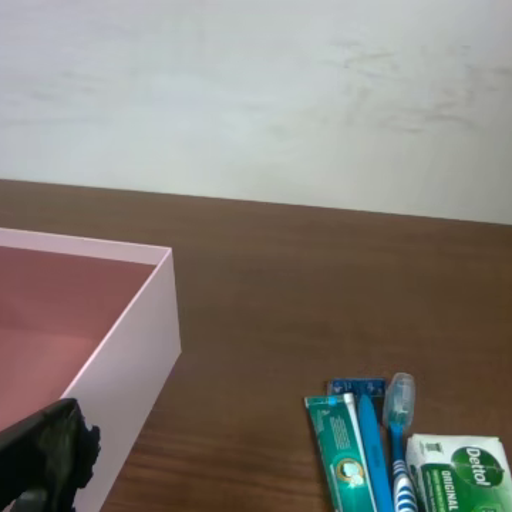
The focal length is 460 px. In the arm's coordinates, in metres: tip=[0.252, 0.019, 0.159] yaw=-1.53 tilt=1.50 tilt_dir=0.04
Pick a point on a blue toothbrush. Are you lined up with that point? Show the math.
Blue toothbrush: at (401, 390)
Where the gripper would land if lowered vertically: below the picture
Gap right in the picture: about 0.072 m
Gap up in the picture: about 0.160 m
Picture right, in the arm's axes = (cos(yaw), sin(yaw)) = (cos(-1.53), sin(-1.53)) = (0.041, -0.999)
Picture up, in the arm's axes = (-sin(yaw), cos(yaw)) = (0.999, 0.041)
Move = gap right * picture right + gap up * picture up = 0.072 * (0.041, -0.999) + 0.160 * (0.999, 0.041) = (0.163, -0.065) m
New position = tip + move = (0.252, 0.019) + (0.163, -0.065) = (0.415, -0.046) m
Length of the move = sqrt(0.163^2 + (-0.065)^2) = 0.175 m
Lined up (within 0.02 m)? 0.175 >= 0.02, so no
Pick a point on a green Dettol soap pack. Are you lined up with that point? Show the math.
Green Dettol soap pack: at (458, 462)
Where the gripper would land if lowered vertically: below the picture
Gap right in the picture: about 0.092 m
Gap up in the picture: about 0.099 m
Picture right, in the arm's axes = (cos(yaw), sin(yaw)) = (cos(-1.53), sin(-1.53)) = (0.041, -0.999)
Picture up, in the arm's axes = (-sin(yaw), cos(yaw)) = (0.999, 0.041)
Move = gap right * picture right + gap up * picture up = 0.092 * (0.041, -0.999) + 0.099 * (0.999, 0.041) = (0.103, -0.088) m
New position = tip + move = (0.252, 0.019) + (0.103, -0.088) = (0.355, -0.069) m
Length of the move = sqrt(0.103^2 + (-0.088)^2) = 0.135 m
Lined up (within 0.02 m)? 0.135 >= 0.02, so no
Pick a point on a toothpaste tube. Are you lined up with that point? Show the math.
Toothpaste tube: at (332, 410)
Where the gripper would land if lowered vertically: below the picture
Gap right in the picture: about 0.026 m
Gap up in the picture: about 0.152 m
Picture right, in the arm's axes = (cos(yaw), sin(yaw)) = (cos(-1.53), sin(-1.53)) = (0.041, -0.999)
Picture up, in the arm's axes = (-sin(yaw), cos(yaw)) = (0.999, 0.041)
Move = gap right * picture right + gap up * picture up = 0.026 * (0.041, -0.999) + 0.152 * (0.999, 0.041) = (0.153, -0.020) m
New position = tip + move = (0.252, 0.019) + (0.153, -0.020) = (0.405, -0.001) m
Length of the move = sqrt(0.153^2 + (-0.020)^2) = 0.154 m
Lined up (within 0.02 m)? 0.154 >= 0.02, so no
